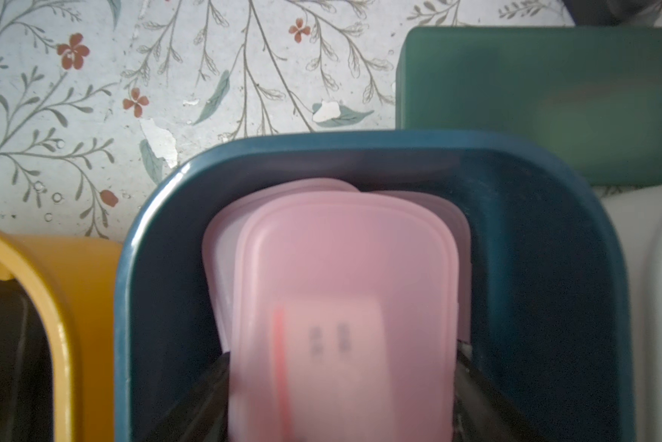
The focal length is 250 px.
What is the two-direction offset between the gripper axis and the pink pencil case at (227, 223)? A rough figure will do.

Left 5 centimeters, then up 4 centimeters.

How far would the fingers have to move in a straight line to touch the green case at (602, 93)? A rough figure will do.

Approximately 18 centimeters.

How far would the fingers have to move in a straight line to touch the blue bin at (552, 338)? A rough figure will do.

Approximately 9 centimeters.

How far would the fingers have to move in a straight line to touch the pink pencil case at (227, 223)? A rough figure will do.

Approximately 7 centimeters.

